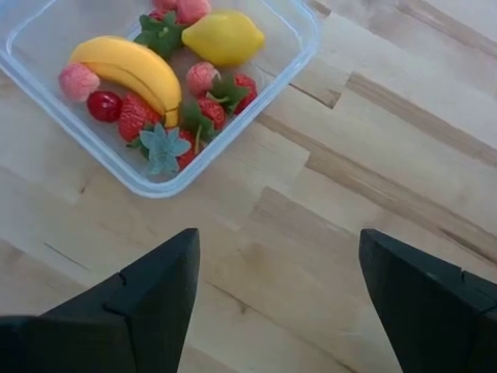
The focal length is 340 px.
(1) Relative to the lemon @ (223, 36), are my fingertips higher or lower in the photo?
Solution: In the photo, the fingertips appear lower than the lemon @ (223, 36).
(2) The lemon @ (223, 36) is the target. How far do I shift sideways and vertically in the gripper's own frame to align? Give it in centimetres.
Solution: The gripper should go 3.7 cm left and 7.2 cm up.
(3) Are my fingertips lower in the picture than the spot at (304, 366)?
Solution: No.
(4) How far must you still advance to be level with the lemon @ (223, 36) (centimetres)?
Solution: Approximately 18.2 cm.
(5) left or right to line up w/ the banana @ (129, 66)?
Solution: Easy: left.
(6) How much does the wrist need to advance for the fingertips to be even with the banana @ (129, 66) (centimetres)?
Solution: Approximately 16.4 cm.
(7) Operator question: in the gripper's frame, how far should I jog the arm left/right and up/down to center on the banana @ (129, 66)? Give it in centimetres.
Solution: Shift 10.4 cm left and 5.1 cm up.
